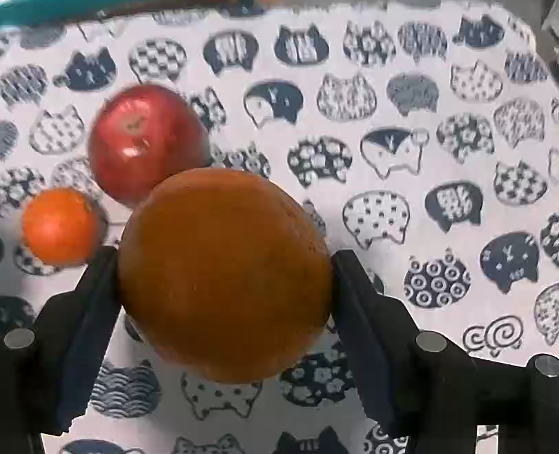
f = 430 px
Input: I'm trying to tell which is farther from the camera, the spot at pixel (x=547, y=14) or the spot at pixel (x=4, y=156).
Output: The spot at pixel (x=547, y=14)
Input: i need the depth for the spot at pixel (x=552, y=268)
[mm]
Output: About 227mm
Input: For this photo, is the spot at pixel (x=61, y=12) or the spot at pixel (x=143, y=102) closer to the camera?
Output: The spot at pixel (x=143, y=102)
Input: please estimate depth for the spot at pixel (x=153, y=71)
[mm]
Output: About 276mm
